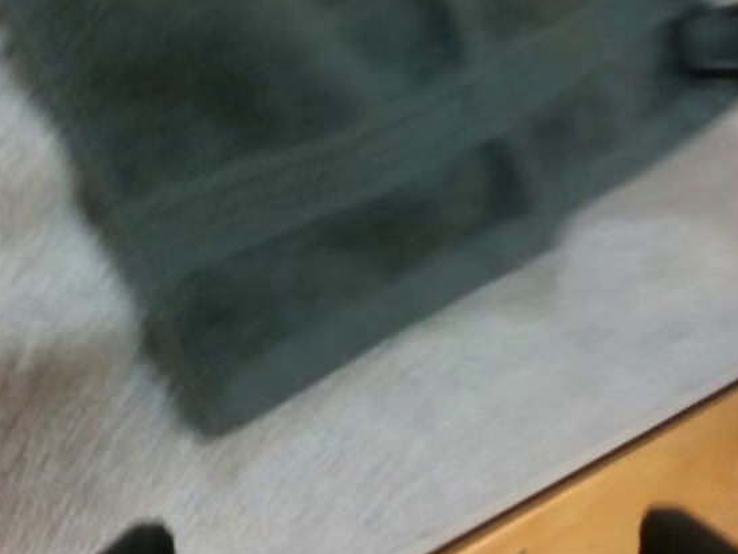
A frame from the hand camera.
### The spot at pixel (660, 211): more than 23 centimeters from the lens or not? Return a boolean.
True

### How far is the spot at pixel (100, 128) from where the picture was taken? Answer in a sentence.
The spot at pixel (100, 128) sits about 19.9 centimeters away.

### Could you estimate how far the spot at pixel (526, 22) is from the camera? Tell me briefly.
Around 28.9 centimeters.

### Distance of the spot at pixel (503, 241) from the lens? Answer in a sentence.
It's about 28.7 centimeters away.

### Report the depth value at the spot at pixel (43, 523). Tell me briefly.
Roughly 19.3 centimeters.

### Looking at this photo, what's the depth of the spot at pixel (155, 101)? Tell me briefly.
20.7 centimeters or so.

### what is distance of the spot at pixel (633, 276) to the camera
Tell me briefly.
Looks like 33.6 centimeters.

